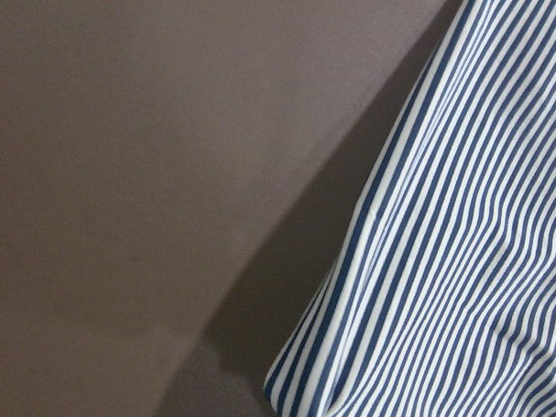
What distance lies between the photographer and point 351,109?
0.199 metres

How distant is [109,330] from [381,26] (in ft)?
0.599

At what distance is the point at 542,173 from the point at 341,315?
13.1 centimetres

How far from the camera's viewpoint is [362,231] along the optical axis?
18.2cm

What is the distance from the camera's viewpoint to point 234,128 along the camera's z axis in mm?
186

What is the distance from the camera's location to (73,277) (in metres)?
0.173

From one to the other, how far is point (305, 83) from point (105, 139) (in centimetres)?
9.0

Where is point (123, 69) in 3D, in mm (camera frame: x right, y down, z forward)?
(-64, -57, 175)

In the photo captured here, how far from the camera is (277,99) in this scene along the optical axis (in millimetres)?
190

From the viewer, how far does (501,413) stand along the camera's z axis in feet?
0.696

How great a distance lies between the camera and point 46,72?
0.168 meters

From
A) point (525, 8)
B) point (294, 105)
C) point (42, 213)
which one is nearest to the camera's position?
point (42, 213)

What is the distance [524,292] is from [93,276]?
0.203m

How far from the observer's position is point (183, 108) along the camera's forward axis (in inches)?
7.13

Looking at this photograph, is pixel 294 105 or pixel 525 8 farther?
pixel 525 8

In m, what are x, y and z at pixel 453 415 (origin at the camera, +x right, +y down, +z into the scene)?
(0.086, 0.101, 0.206)

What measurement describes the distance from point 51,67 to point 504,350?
242mm

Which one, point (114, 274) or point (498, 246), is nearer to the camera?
point (114, 274)

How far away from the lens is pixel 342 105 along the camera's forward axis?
0.198 m

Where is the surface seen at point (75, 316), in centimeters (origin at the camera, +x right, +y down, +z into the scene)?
(-8.3, 4.4, 17.3)

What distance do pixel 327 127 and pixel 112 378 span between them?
0.471 ft

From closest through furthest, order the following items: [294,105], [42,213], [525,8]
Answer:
[42,213]
[294,105]
[525,8]

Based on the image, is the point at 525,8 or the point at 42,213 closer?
the point at 42,213
